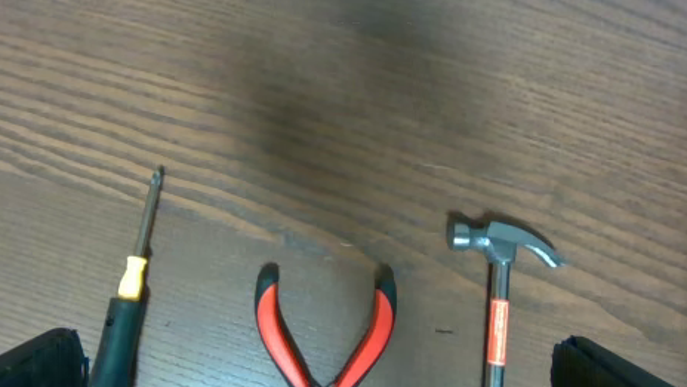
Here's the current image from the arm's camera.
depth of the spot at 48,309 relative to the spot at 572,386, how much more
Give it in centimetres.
Roughly 17.2 cm.

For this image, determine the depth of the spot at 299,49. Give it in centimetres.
Roughly 30.3 cm.

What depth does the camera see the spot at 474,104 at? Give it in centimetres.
Roughly 30.7 cm.

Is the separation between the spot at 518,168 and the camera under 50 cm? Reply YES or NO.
YES.

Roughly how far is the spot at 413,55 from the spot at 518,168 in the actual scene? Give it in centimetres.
Roughly 9.6 cm.

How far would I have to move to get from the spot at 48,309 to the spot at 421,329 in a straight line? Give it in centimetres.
Roughly 21.3 cm.

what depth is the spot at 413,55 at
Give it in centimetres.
Roughly 30.9 cm.

